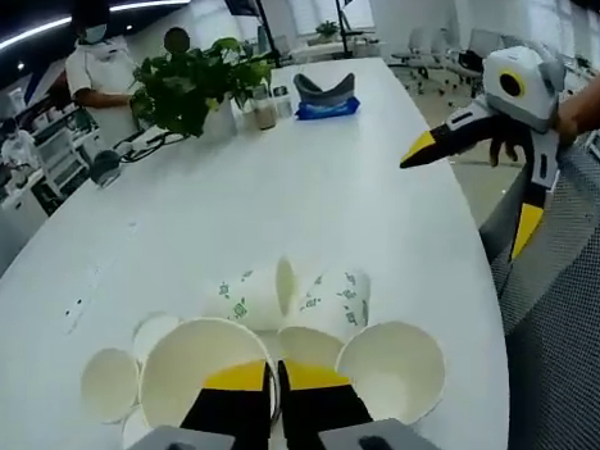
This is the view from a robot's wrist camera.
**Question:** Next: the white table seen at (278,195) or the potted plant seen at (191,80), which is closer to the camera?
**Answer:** white table

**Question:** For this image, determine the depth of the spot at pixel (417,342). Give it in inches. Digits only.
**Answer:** 5.8

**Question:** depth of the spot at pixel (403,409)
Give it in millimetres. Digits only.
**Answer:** 125

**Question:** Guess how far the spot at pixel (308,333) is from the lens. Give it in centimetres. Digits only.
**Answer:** 18.8

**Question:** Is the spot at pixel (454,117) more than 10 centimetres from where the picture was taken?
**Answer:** yep

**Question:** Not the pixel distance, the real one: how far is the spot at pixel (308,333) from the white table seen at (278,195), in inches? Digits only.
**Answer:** 11.8

